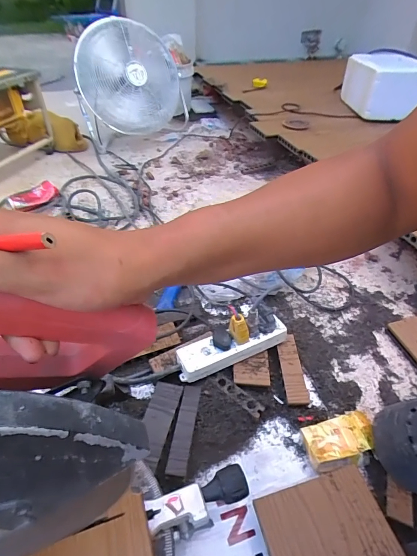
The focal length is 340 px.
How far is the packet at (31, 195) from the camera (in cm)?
98.6
